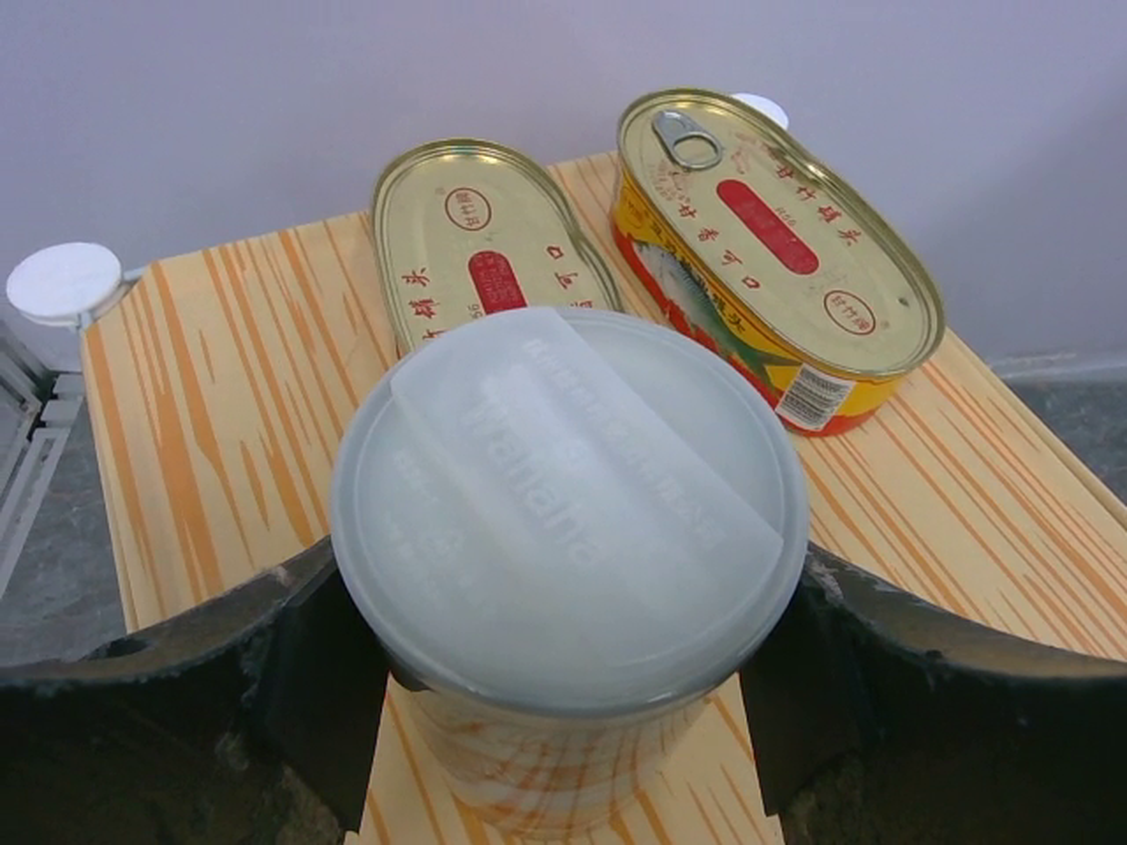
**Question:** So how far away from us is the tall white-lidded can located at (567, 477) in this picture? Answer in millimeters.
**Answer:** 91 millimeters.

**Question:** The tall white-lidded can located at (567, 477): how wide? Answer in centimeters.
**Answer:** 6.5 centimeters.

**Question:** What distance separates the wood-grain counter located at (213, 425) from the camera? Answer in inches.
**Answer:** 8.7 inches.

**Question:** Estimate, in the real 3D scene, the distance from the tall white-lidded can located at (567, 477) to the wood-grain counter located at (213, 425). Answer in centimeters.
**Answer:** 17.4 centimeters.

